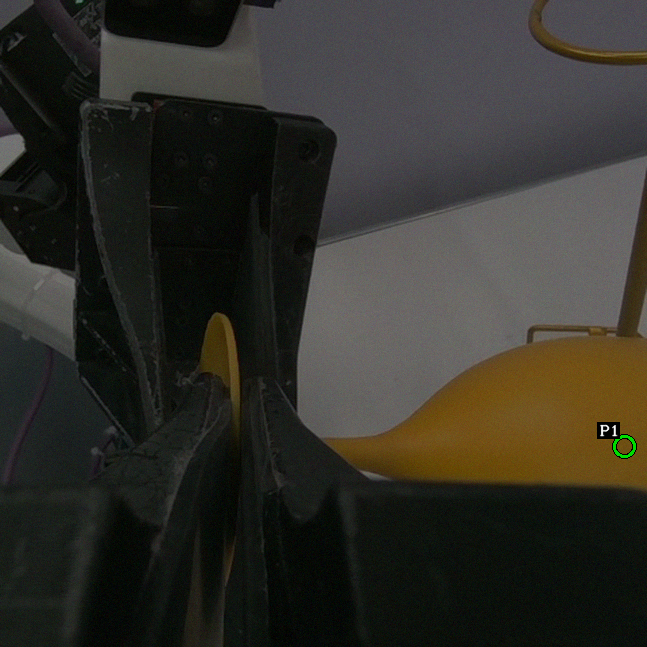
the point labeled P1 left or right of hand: right
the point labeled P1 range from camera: 150 mm
